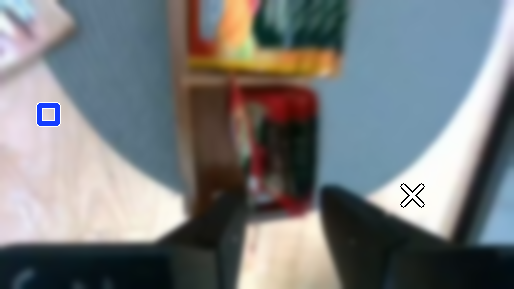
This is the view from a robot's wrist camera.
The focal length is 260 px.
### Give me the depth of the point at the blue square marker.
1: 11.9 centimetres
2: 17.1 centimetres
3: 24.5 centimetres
2

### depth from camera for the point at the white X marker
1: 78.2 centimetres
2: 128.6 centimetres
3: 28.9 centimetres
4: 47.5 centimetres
3

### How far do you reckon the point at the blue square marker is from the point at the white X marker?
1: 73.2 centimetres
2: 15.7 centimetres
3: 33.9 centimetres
3

